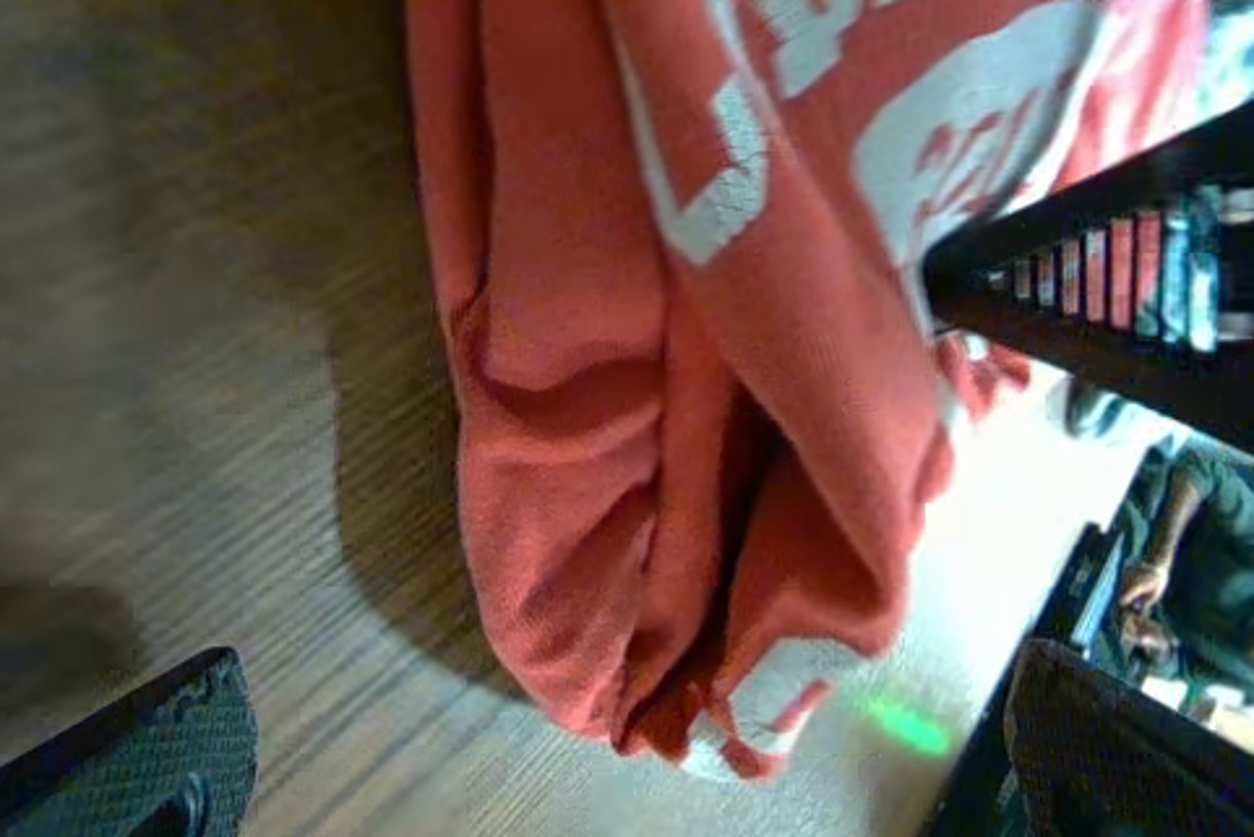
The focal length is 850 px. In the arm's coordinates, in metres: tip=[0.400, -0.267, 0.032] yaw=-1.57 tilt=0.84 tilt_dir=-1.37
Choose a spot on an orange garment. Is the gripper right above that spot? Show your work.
Orange garment: pixel (733, 100)
Where the gripper would land: (410, 560)
Error right in the image ≈ 0.024 m
Error up in the image ≈ 0.063 m
Image right, in the arm's axes = (cos(yaw), sin(yaw)) = (cos(-1.57), sin(-1.57)) = (0.001, -1.000)
Image up, in the arm's axes = (-sin(yaw), cos(yaw)) = (1.000, 0.001)
Move = error right · image right + error up · image up = 0.024 · (0.001, -1.000) + 0.063 · (1.000, 0.001) = (0.063, -0.024) m
Goal = tip + move = (0.400, -0.267) + (0.063, -0.024) = (0.463, -0.291) m
Length of the move = √(0.063² + (-0.024)²) = 0.067 m
Lined up (within 0.02 m)? 0.067 ≥ 0.02, so no
